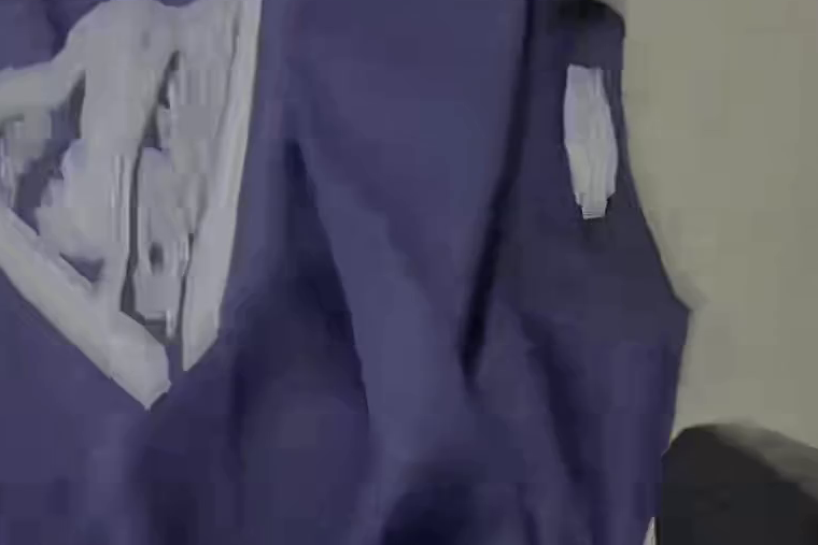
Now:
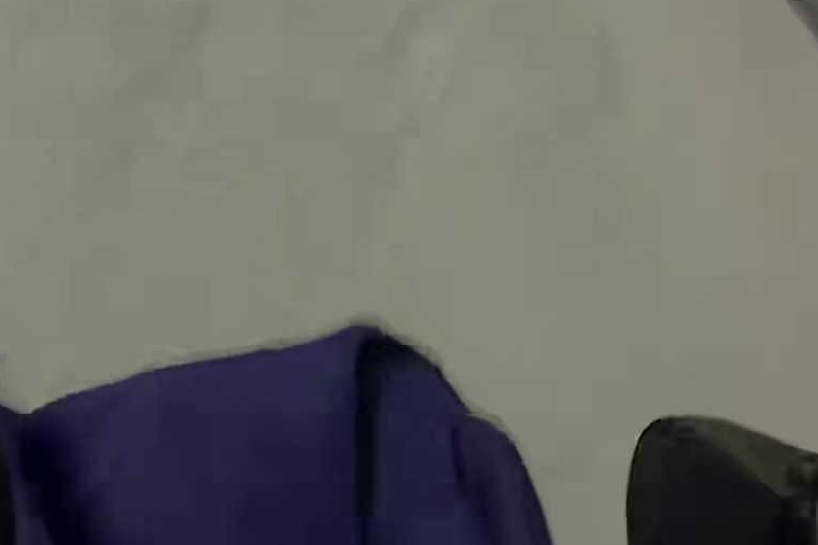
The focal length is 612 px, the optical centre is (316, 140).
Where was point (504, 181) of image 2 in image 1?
out of view
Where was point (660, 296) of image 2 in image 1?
out of view
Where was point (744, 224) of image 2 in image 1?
out of view
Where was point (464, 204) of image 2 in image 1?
out of view
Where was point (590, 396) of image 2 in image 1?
out of view
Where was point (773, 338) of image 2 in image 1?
out of view
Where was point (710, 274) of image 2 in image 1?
out of view
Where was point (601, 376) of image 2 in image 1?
out of view
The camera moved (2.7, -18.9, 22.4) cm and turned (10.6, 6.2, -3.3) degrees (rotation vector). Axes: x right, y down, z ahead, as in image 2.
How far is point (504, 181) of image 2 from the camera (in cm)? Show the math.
Match in image 1: out of view, so can't triangulate
Depth ≈ 28.5 cm
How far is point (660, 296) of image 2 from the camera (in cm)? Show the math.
Match in image 1: out of view, so can't triangulate
Depth ≈ 22.9 cm
